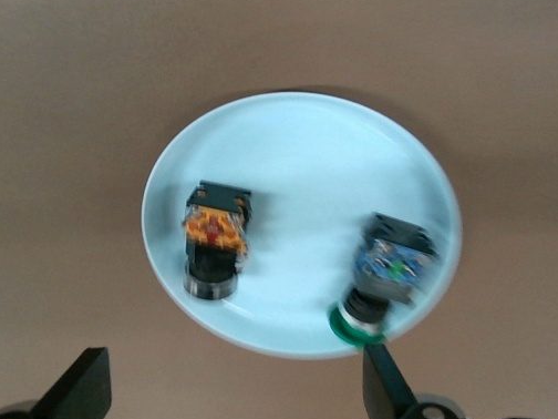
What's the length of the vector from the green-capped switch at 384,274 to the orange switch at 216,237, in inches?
approximately 3.8 in
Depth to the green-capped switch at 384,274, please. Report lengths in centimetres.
approximately 24.2 cm
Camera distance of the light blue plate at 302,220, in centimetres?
approximately 26.0 cm
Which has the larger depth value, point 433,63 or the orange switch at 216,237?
the orange switch at 216,237
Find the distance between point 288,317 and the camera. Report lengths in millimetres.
approximately 299 mm
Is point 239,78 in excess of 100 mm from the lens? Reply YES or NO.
YES
